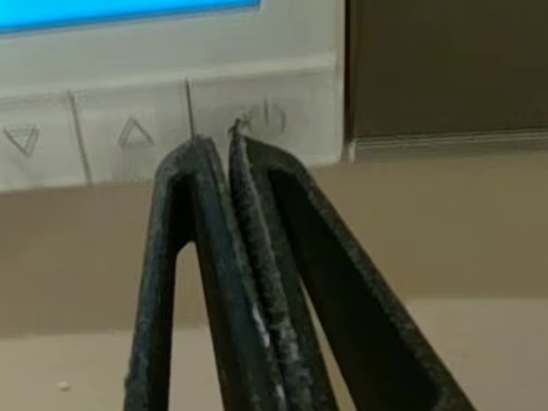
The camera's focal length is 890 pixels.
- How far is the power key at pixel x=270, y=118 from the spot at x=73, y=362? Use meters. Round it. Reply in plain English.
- It's about 0.07 meters.
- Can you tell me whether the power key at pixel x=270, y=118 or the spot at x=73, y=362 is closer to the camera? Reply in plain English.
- Looks like the power key at pixel x=270, y=118.
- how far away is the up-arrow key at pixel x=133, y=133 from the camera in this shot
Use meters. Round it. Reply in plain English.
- Around 0.12 meters.
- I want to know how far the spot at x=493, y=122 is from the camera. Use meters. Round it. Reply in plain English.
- Roughly 0.13 meters.
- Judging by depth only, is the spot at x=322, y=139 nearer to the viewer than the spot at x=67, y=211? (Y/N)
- Y.
